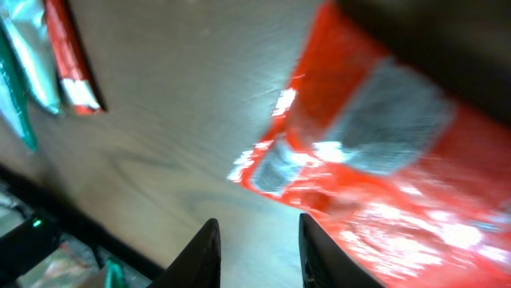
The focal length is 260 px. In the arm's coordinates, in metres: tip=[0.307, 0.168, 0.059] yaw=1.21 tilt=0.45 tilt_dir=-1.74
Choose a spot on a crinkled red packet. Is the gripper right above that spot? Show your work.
Crinkled red packet: at (72, 64)
Where the gripper would land: (307, 148)
Offset right in the image ≈ -0.185 m
Offset up in the image ≈ 0.032 m
Image right, in the arm's axes = (cos(yaw), sin(yaw)) = (cos(1.21), sin(1.21)) = (0.353, 0.936)
Image up, in the arm's axes = (-sin(yaw), cos(yaw)) = (-0.936, 0.353)
Move = offset right × image right + offset up × image up = -0.185 × (0.353, 0.936) + 0.032 × (-0.936, 0.353) = (-0.095, -0.162) m
Goal = tip + move = (0.307, 0.168) + (-0.095, -0.162) = (0.212, 0.006) m
Length of the move = √((-0.095)² + (-0.162)²) = 0.188 m
Lined up (within 0.02 m)? 0.188 ≥ 0.02, so no
